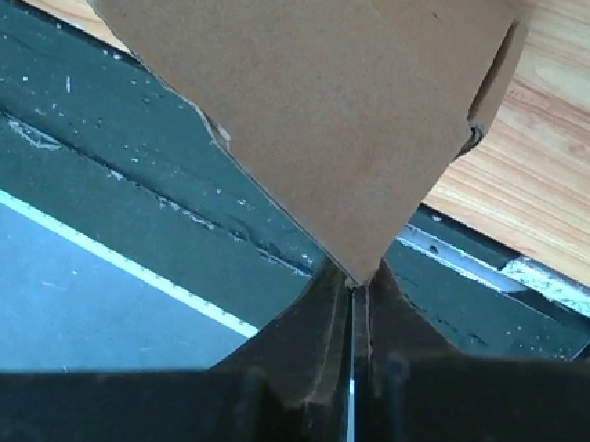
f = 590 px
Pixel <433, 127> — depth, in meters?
0.124
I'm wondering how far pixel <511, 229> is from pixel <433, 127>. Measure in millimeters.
136
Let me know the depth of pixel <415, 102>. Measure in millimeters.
123
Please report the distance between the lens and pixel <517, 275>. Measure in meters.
0.253
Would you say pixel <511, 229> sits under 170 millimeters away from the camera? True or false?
False.
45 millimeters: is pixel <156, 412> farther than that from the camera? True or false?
False.
